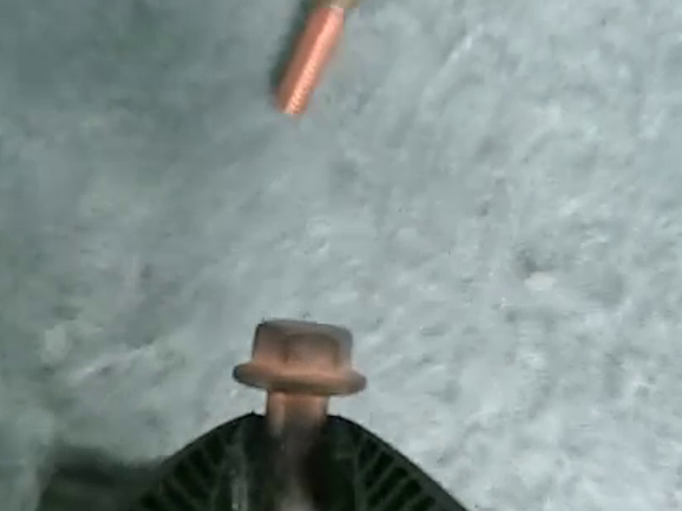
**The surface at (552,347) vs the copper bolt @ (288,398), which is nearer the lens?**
In this photo, of the surface at (552,347) and the copper bolt @ (288,398), the one closer to the camera is the copper bolt @ (288,398).

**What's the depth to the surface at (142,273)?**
The distance between the camera and the surface at (142,273) comes out to 0.196 metres.

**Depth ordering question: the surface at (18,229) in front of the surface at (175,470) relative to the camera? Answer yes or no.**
no

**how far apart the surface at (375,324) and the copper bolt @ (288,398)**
The estimated distance from the copper bolt @ (288,398) to the surface at (375,324) is 0.084 metres.

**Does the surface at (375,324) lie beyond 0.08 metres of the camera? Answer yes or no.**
yes

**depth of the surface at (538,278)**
The distance from the camera to the surface at (538,278) is 0.198 metres.

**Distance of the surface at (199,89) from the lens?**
The surface at (199,89) has a depth from the camera of 0.194 metres.

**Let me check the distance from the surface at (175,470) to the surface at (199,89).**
Measured in 3D, the distance from the surface at (175,470) to the surface at (199,89) is 0.118 metres.

